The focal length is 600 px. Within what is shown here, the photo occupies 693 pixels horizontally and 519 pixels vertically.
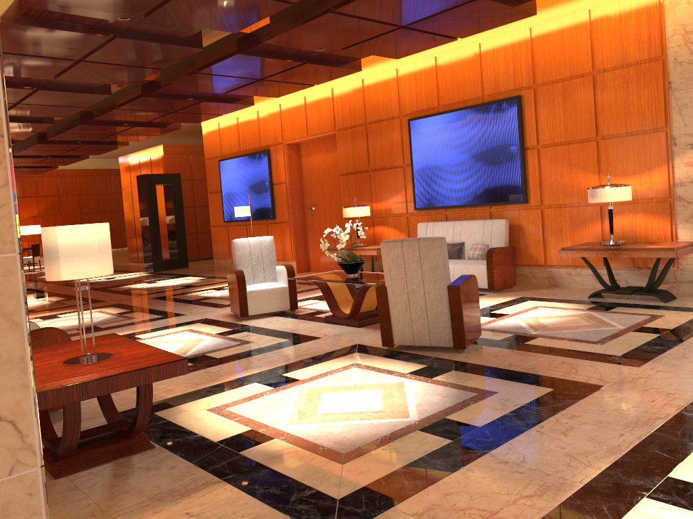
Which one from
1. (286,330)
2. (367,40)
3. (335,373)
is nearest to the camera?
(335,373)

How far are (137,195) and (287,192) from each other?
8837mm

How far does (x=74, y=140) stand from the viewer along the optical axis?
13754 mm

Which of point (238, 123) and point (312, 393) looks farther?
point (238, 123)

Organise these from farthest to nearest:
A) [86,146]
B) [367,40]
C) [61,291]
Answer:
[86,146] > [61,291] > [367,40]

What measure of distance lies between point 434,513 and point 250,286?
5198 millimetres

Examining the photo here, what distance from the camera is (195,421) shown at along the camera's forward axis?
147 inches

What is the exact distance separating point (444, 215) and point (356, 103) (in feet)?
8.80

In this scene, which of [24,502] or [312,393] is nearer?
[24,502]

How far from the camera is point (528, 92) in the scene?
798 centimetres

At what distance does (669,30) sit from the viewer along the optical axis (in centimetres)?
669

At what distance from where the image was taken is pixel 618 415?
10.8 ft

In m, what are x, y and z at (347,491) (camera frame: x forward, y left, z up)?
(2.65, 0.00, -1.13)

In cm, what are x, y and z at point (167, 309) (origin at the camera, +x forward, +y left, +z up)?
(854, 255, -106)

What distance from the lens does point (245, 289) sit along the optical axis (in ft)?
23.6

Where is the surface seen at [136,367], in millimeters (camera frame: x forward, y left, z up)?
(3005, 1053, -661)

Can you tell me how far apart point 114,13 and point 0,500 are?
518cm

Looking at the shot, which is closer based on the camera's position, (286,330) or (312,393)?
(312,393)

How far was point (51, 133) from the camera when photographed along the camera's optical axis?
1314 centimetres

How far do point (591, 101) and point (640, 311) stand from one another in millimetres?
2791

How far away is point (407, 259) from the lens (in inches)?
192

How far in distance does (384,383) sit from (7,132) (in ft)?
10.3

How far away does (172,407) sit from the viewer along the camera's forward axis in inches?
159
